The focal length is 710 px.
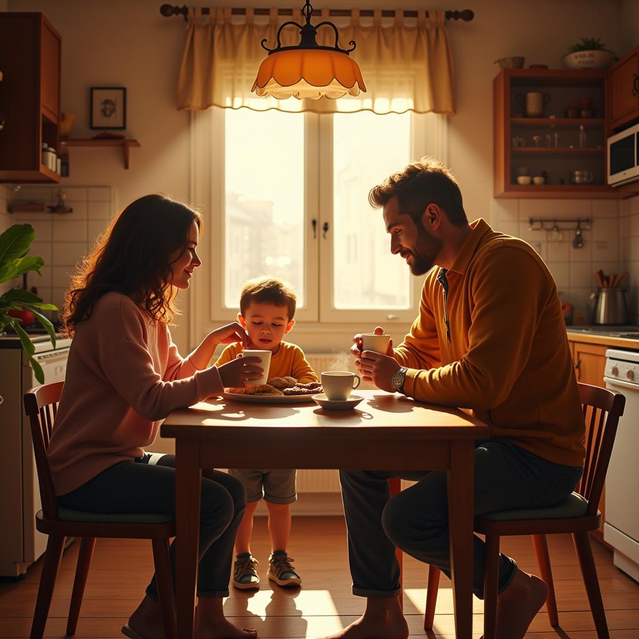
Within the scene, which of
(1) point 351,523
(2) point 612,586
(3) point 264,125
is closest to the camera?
(1) point 351,523

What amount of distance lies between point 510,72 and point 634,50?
0.57 metres

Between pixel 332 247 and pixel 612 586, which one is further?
pixel 332 247

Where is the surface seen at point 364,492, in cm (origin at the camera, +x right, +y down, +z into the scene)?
(12, 48, 200)

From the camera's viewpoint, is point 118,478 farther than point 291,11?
No

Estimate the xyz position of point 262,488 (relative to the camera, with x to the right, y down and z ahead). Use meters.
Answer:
(-0.21, 0.64, 2.69)

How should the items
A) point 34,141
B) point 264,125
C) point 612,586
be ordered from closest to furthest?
1. point 612,586
2. point 34,141
3. point 264,125

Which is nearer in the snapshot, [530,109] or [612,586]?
[612,586]

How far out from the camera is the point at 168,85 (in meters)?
3.70

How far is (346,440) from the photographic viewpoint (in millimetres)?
1544

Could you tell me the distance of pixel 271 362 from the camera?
8.27ft

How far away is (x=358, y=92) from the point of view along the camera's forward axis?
7.04 feet

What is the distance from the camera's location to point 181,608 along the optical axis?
5.24 ft

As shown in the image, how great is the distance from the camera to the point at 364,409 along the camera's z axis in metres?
1.76

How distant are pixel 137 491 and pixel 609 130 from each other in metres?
2.99

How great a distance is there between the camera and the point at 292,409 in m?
1.77

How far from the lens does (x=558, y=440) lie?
1768 mm

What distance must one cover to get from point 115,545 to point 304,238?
1745 mm

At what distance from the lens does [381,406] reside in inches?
71.2

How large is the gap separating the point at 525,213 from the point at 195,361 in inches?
90.4

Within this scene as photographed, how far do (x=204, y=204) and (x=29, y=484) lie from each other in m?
1.70

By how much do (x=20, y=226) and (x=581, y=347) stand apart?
228cm

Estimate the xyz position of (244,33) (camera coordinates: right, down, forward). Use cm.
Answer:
(-38, -144, 359)
